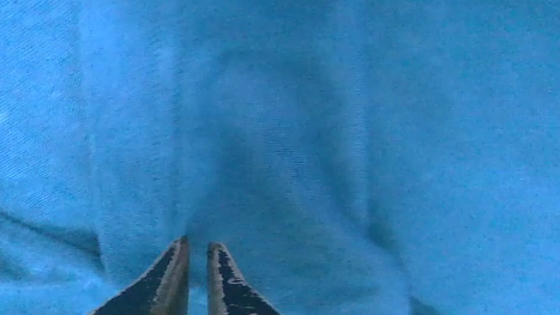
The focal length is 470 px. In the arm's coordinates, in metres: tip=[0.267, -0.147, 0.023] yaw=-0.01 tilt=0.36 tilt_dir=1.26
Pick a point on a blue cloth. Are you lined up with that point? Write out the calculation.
Blue cloth: pixel (347, 94)
Where the gripper would land: (196, 242)
Gap right in the image ~ 0.044 m
Gap up in the image ~ 0.048 m
Image right, in the arm's axes = (cos(yaw), sin(yaw)) = (cos(-0.01), sin(-0.01)) = (1.000, -0.010)
Image up, in the arm's axes = (-sin(yaw), cos(yaw)) = (0.010, 1.000)
Move = gap right * image right + gap up * image up = 0.044 * (1.000, -0.010) + 0.048 * (0.010, 1.000) = (0.044, 0.048) m
New position = tip + move = (0.267, -0.147) + (0.044, 0.048) = (0.311, -0.099) m
Distance to move = sqrt(0.044**2 + 0.048**2) = 0.065 m
Lined up (within 0.02 m)? 0.065 >= 0.02, so no
